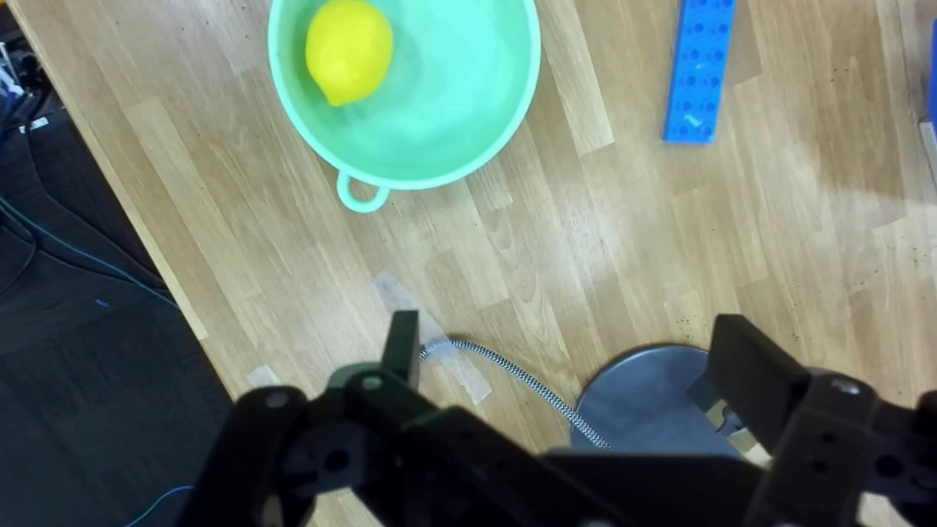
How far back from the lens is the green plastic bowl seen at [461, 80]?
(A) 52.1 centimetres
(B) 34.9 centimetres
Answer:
(B) 34.9 centimetres
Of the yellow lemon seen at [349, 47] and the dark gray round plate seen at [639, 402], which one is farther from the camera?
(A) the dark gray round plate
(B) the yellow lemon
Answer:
(A) the dark gray round plate
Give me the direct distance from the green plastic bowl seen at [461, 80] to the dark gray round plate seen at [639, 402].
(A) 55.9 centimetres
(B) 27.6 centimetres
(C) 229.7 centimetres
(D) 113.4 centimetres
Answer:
(B) 27.6 centimetres
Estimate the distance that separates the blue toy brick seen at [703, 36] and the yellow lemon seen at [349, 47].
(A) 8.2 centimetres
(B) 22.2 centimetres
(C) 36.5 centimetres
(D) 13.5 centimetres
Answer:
(B) 22.2 centimetres
